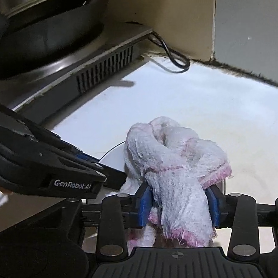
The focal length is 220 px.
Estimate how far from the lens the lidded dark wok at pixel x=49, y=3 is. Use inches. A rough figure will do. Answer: 10
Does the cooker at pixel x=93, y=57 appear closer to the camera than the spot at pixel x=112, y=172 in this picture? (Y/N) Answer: N
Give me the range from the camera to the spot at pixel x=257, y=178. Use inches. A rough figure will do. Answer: 10
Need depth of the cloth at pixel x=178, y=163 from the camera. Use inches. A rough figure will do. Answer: 5
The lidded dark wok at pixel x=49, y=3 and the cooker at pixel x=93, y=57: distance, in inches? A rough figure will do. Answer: 5
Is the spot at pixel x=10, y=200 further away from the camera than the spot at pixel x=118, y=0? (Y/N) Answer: N
